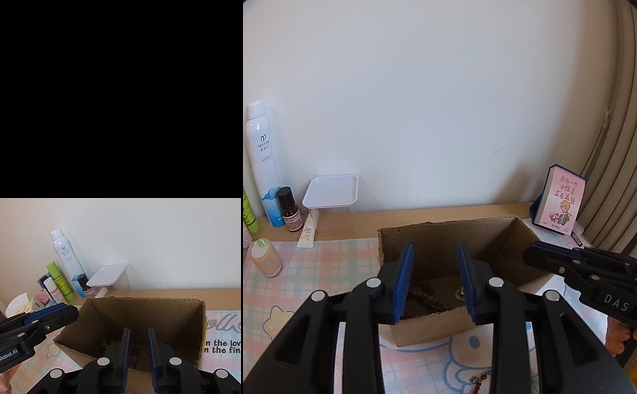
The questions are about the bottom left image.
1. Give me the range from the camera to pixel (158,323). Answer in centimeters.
20.0 cm
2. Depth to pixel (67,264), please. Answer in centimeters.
43.1 cm
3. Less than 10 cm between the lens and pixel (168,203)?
no
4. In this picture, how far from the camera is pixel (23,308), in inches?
16.9 in
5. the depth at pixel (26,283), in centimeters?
74.2 cm
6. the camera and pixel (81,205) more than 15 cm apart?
yes
